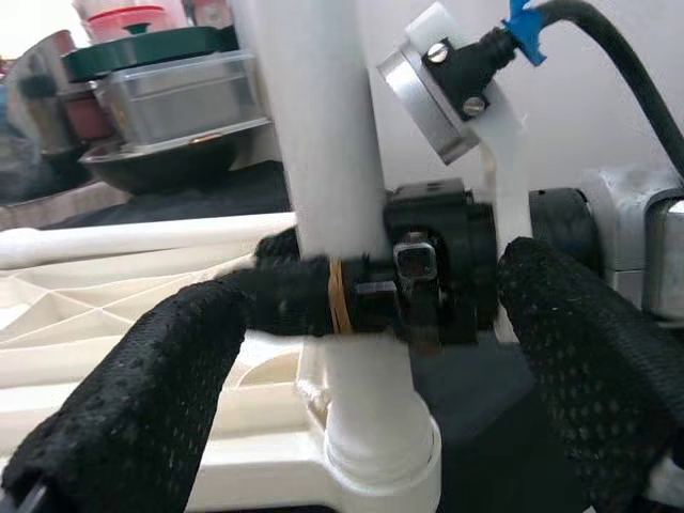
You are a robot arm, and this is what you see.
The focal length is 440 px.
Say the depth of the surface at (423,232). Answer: The camera is 14.0 centimetres from the surface at (423,232).
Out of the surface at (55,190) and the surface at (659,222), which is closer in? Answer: The surface at (659,222) is closest.
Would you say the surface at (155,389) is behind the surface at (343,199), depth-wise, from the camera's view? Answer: No
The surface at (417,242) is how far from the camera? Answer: That's 13.4 centimetres.
